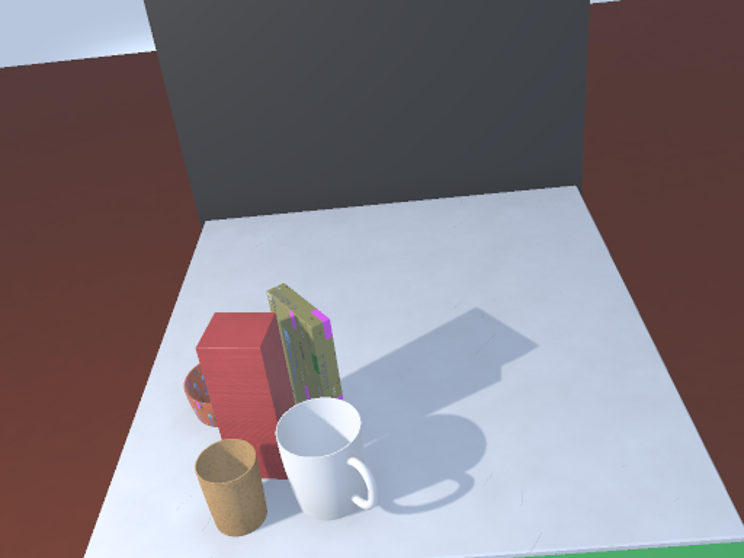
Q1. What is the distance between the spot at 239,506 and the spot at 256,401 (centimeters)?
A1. 11

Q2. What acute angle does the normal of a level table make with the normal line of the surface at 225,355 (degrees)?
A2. 88

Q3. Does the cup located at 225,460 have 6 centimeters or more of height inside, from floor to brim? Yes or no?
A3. yes

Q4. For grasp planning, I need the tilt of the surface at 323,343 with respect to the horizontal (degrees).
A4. 90

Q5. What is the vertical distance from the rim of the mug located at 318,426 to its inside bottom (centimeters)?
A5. 10

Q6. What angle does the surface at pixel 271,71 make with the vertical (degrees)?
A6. 0

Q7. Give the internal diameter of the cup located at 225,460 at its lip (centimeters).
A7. 6

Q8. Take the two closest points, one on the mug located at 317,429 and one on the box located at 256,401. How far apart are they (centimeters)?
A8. 1

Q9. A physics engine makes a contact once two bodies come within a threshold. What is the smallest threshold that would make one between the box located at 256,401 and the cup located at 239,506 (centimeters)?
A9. 2

